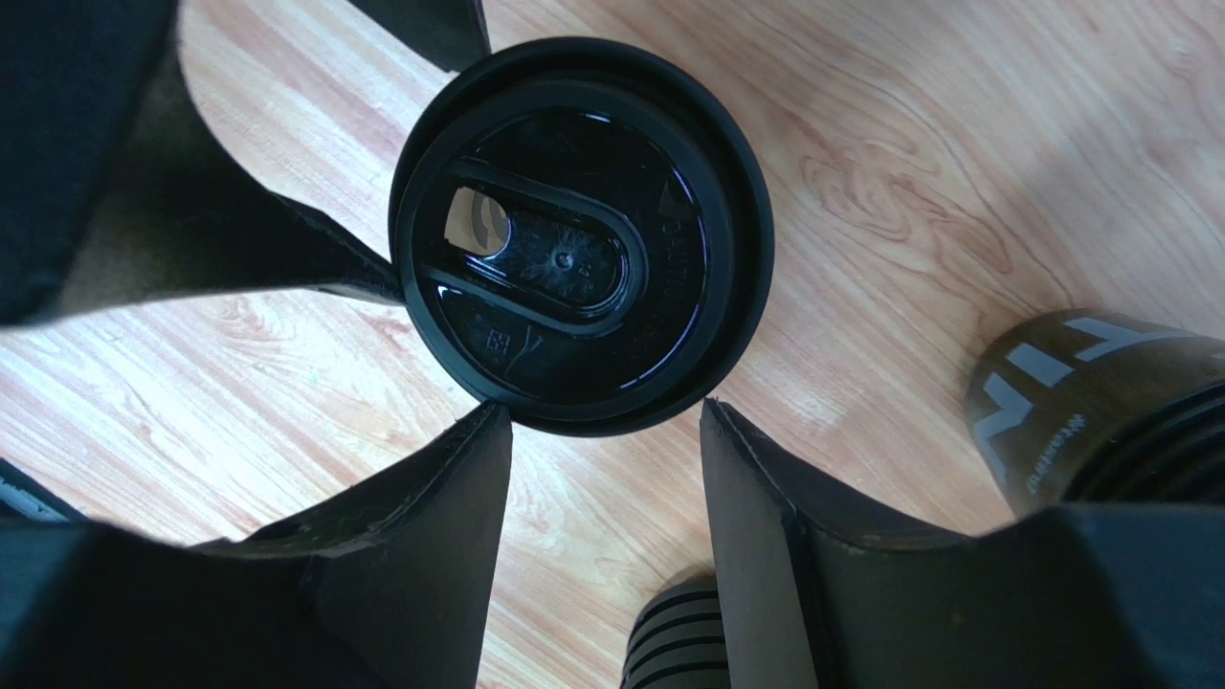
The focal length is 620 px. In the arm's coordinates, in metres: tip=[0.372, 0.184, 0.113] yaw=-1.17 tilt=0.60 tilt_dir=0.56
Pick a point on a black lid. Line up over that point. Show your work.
Black lid: at (585, 314)
Going straight down, the gripper lands at: (602, 413)
Offset right in the image ≈ -0.003 m
Offset up in the image ≈ 0.027 m
Image right, in the arm's axes = (cos(yaw), sin(yaw)) = (cos(-1.17), sin(-1.17)) = (0.390, -0.921)
Image up, in the arm's axes = (-sin(yaw), cos(yaw)) = (0.921, 0.390)
Move = offset right * image right + offset up * image up = -0.003 * (0.390, -0.921) + 0.027 * (0.921, 0.390) = (0.024, 0.013) m
New position = tip + move = (0.372, 0.184) + (0.024, 0.013) = (0.396, 0.197) m
Length of the move = sqrt(0.024^2 + 0.013^2) = 0.027 m
Lined up already (within 0.02 m)? 0.027 >= 0.02, so no
